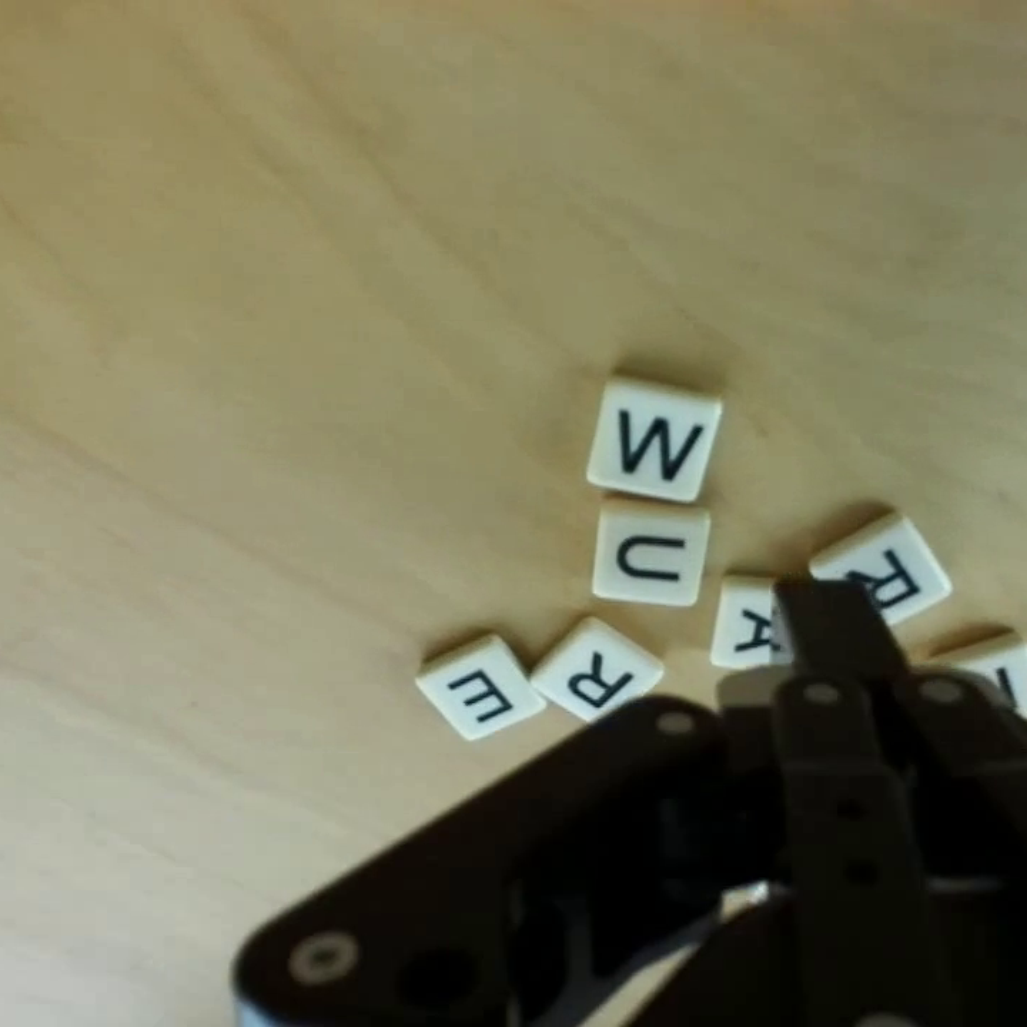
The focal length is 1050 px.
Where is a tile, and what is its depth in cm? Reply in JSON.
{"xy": [653, 430], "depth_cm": 16.5}
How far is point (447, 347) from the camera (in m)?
0.16
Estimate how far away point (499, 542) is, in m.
0.18
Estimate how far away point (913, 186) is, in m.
0.15
